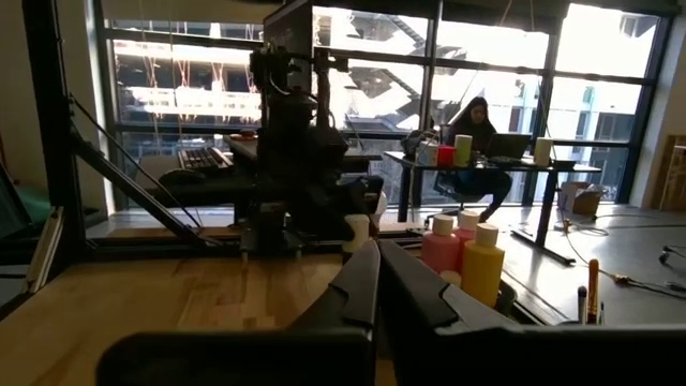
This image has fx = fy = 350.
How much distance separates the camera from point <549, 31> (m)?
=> About 3.793 meters.
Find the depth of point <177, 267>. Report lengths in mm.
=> About 640 millimeters.
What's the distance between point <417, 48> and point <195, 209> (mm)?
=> About 3227 millimeters.
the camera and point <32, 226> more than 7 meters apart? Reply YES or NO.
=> NO.
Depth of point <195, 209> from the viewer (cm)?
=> About 95.9 centimeters.
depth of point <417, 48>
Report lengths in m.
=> About 3.567 meters.
